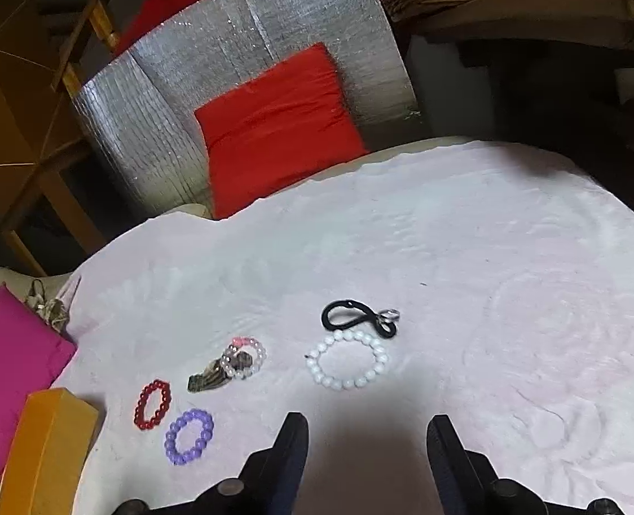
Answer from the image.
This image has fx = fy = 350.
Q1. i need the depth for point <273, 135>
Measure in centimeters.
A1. Point <273, 135> sits about 84.0cm away.

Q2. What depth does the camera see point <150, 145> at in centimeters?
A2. That's 103.9cm.

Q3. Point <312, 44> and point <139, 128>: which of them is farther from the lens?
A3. That would be point <139, 128>.

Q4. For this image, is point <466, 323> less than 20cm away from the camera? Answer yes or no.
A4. no

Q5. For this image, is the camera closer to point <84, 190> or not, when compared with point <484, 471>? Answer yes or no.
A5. no

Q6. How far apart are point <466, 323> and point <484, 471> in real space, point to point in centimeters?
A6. roughly 19.3cm

